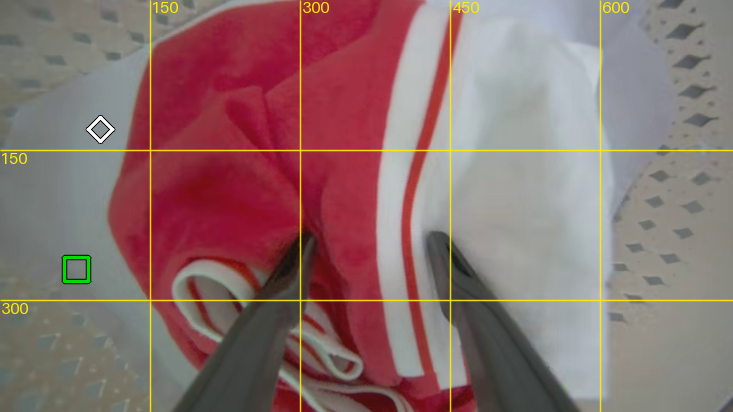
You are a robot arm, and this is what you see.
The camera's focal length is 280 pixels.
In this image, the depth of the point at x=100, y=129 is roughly 112 mm.
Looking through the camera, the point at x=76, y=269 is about 117 mm away.
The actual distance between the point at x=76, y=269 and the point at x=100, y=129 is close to 63 mm.
